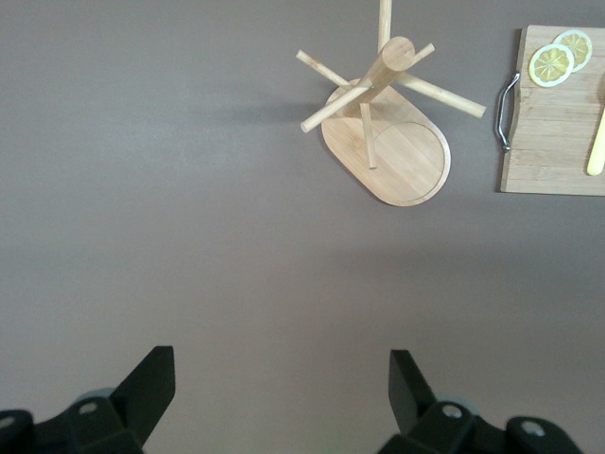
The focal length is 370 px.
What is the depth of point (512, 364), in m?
0.634
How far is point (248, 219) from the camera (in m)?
0.583
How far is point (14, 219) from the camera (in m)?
0.579
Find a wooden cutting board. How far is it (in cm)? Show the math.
Location: (555, 118)
Opposite edges: (552, 192), (558, 26)
Span in pixels = sqrt((558 - 552)**2 + (192 - 26)**2) = 166 px
Actual span ~ 23.8 cm
Distance = focal length * actual span / span in pixels = 370 * 23.8 / 166 = 53.0 cm
